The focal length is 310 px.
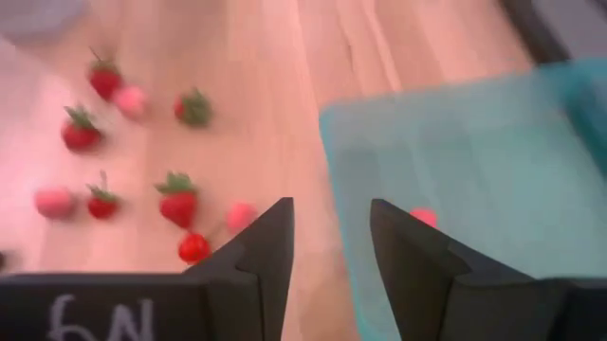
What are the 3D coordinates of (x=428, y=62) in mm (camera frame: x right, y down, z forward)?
(143, -122, 349)

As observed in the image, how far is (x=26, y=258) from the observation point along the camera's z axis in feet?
0.935

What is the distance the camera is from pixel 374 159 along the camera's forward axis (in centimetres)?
30.3

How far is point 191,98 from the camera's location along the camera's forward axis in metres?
0.313

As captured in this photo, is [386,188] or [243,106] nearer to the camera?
[386,188]

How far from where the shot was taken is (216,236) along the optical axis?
28.2 cm

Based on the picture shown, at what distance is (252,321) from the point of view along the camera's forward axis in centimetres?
6.3

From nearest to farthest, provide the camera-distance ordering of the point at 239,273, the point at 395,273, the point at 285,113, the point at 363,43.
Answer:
the point at 239,273, the point at 395,273, the point at 285,113, the point at 363,43

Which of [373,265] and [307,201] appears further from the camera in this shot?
[307,201]

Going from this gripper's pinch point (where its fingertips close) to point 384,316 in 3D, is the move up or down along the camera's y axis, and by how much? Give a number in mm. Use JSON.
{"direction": "down", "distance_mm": 98}

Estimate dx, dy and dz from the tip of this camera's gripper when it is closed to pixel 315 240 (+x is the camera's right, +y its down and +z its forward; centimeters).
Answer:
(0.0, 4.4, 16.5)

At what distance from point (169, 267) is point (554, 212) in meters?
0.345

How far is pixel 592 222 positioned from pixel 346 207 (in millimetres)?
211

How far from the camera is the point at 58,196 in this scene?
0.934 ft

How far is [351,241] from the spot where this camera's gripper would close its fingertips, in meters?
0.171

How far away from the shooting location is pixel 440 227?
27.0 centimetres

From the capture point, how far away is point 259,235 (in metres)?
0.078

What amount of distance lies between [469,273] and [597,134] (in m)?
0.331

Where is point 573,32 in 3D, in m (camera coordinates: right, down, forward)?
(0.296, -0.151, 0.333)

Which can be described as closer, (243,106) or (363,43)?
(243,106)

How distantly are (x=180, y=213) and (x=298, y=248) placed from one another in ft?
0.354

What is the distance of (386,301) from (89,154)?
33.3 centimetres

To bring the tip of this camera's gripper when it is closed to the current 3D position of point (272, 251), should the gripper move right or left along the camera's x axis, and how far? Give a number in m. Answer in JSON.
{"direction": "left", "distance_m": 0.018}

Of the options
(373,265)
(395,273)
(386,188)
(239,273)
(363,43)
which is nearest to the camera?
(239,273)

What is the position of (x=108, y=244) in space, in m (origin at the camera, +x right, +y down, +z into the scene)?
(-0.182, 0.070, 0.285)

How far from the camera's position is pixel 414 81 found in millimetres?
341

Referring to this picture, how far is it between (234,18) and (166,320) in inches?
17.01
